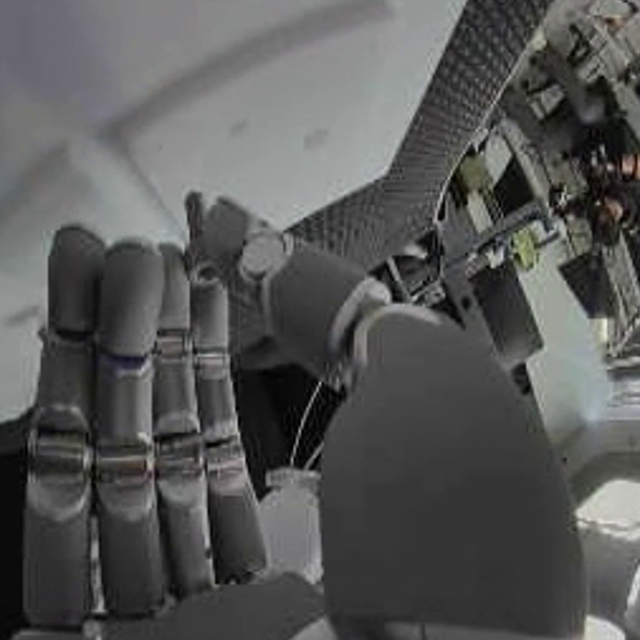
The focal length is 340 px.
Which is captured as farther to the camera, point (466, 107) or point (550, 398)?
point (550, 398)

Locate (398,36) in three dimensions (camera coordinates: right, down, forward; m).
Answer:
(0.037, -0.102, 0.136)

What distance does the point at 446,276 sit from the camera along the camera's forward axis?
1.243 m

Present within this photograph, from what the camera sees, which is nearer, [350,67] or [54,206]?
[54,206]

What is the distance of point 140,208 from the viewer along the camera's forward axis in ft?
0.463

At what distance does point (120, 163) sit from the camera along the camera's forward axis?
0.366ft

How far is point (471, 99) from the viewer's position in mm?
244

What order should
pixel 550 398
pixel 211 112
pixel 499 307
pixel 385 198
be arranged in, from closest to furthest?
pixel 211 112, pixel 385 198, pixel 499 307, pixel 550 398

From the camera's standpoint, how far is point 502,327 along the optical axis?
1.243m

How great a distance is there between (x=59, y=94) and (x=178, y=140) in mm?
53

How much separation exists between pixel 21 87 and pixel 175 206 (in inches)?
3.83

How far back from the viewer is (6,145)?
0.069 metres

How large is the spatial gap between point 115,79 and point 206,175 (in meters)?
0.072

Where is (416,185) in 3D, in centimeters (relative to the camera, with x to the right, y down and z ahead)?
(10.7, -12.0, 36.7)

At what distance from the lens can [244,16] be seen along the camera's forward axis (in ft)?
0.302

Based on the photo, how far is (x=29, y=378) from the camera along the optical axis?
194 mm

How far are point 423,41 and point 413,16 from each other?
22mm

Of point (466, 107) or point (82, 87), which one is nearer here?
point (82, 87)

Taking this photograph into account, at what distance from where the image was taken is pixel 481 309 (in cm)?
127.2

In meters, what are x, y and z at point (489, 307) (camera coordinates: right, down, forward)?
(0.669, -0.054, 1.275)

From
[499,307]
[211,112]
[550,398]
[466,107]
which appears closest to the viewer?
[211,112]

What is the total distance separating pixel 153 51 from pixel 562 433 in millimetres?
4167
